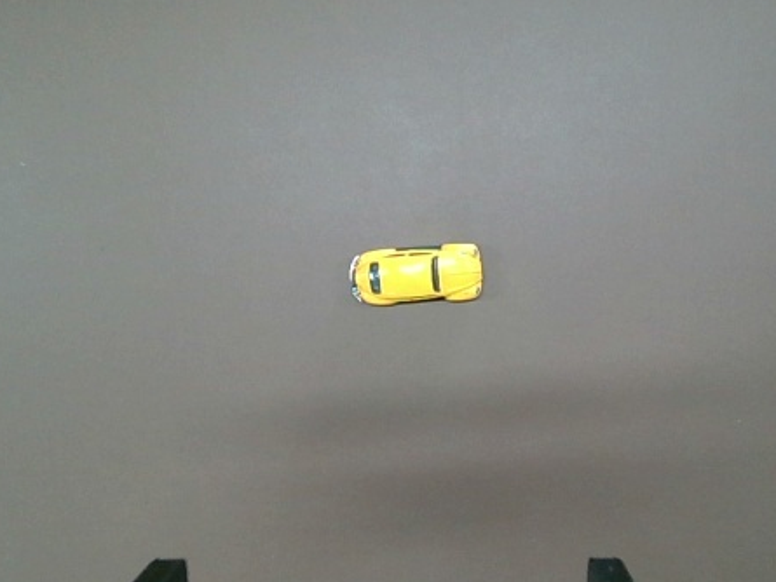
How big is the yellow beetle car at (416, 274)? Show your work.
True size ≈ 10.9 cm
Endpoints: (349, 279), (481, 271)
Size in the image = √((481 - 349)² + (279 - 271)²) = 132 px
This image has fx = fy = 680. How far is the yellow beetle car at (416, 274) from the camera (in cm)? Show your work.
Distance = focal length × true size / size in the image = 680 × 10.9 / 132 = 56.2 cm
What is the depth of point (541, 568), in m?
0.605
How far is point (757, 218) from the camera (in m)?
0.565
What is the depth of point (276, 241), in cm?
58.2
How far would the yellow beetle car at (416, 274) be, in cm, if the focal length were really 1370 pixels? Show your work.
Distance = focal length × true size / size in the image = 1370 × 10.9 / 132 = 113.1 cm
